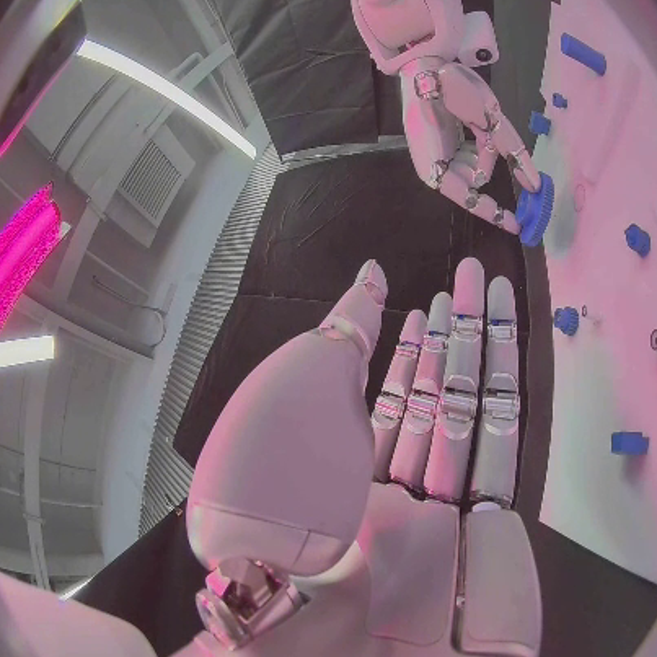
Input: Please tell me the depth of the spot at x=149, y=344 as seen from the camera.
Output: approximately 1356 mm
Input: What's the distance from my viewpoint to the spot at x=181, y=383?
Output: approximately 1145 mm
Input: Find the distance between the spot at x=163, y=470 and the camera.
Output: approximately 1002 mm
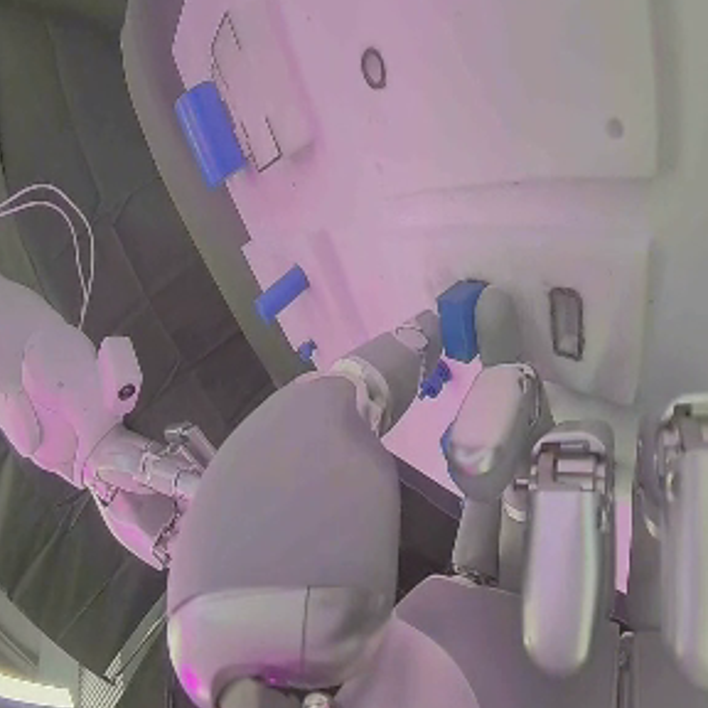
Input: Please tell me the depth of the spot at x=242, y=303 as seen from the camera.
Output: approximately 560 mm
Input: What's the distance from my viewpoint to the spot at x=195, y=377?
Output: approximately 1087 mm
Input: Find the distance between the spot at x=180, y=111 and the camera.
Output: approximately 211 mm
